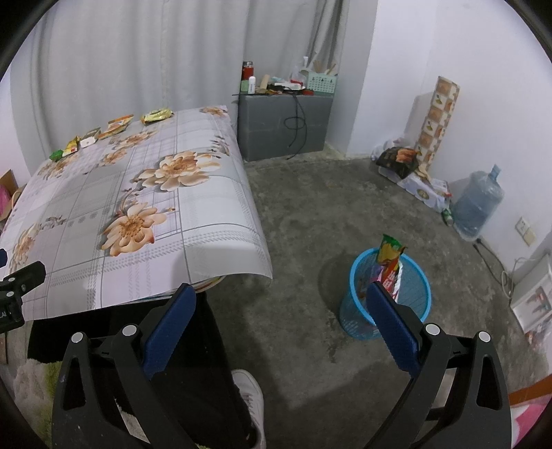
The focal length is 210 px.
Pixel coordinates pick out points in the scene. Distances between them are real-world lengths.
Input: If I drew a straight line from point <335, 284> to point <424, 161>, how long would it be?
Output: About 107.5 centimeters.
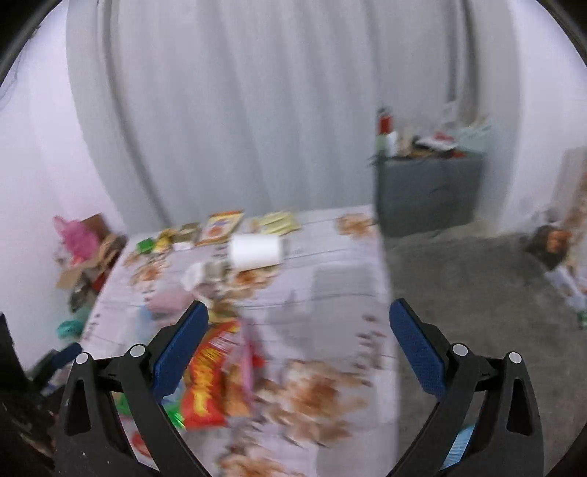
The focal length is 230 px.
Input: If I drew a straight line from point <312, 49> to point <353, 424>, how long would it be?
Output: About 107.9 centimeters.
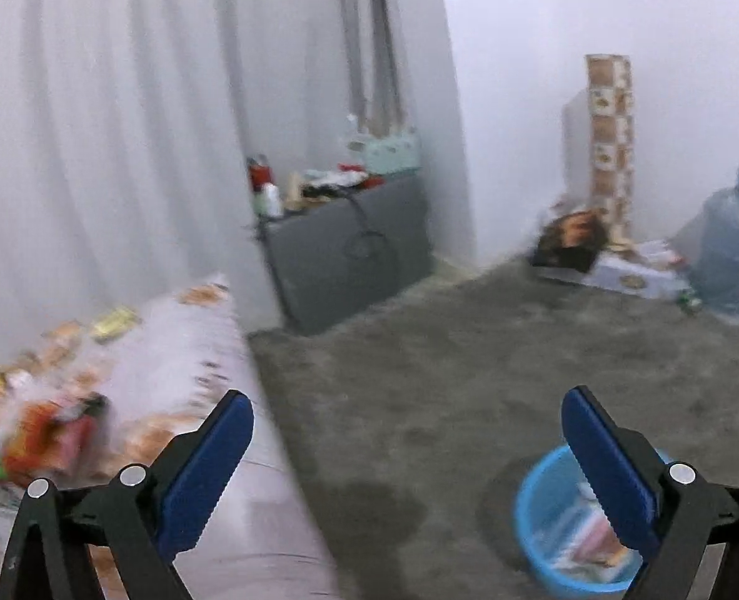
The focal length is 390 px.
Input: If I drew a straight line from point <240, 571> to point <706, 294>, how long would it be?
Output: About 136.5 centimeters.
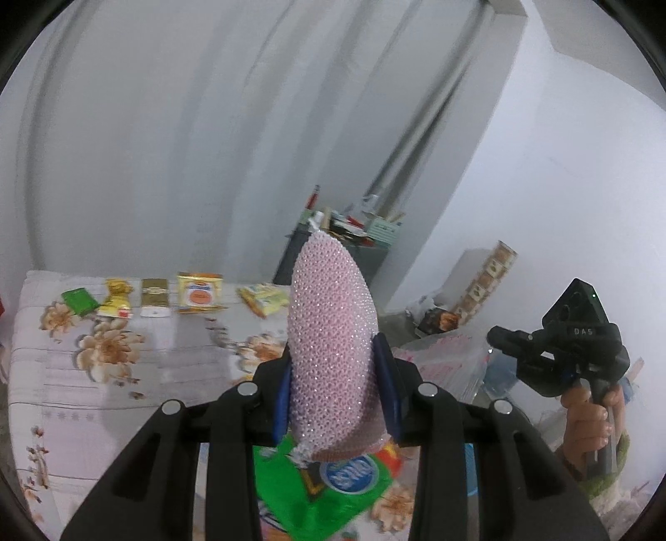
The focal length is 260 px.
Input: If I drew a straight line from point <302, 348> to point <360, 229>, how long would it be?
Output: About 127.6 centimeters.
